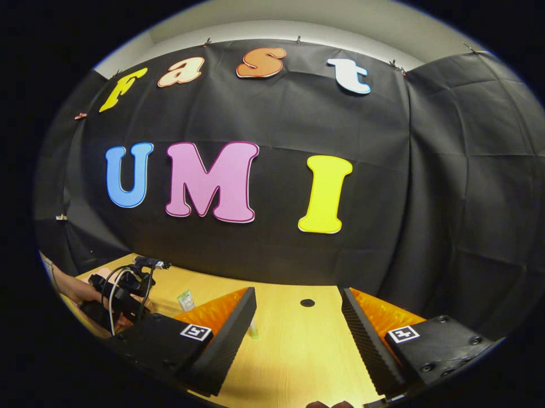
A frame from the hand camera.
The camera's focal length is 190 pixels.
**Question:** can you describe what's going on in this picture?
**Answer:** it's a wide fisheye view of a light wooden table with a black curtain hung behind it, and big colourful letters on the curtain. the gripper's jaws, black with orange parts, reach in from the bottom. someone's arm and some black gear with cables are at the left.

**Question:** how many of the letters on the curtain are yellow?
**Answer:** two of them

**Question:** Compare the depth of the spot at x=254, y=328 and the spot at x=337, y=166. Which is farther? Use a full sentence.
**Answer:** Seen from the camera, of the spot at x=254, y=328 and the spot at x=337, y=166 the further one is the spot at x=337, y=166.

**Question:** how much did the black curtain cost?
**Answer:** i can't tell what the curtain cost from a photo.

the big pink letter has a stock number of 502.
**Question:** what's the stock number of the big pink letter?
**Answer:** it's 502

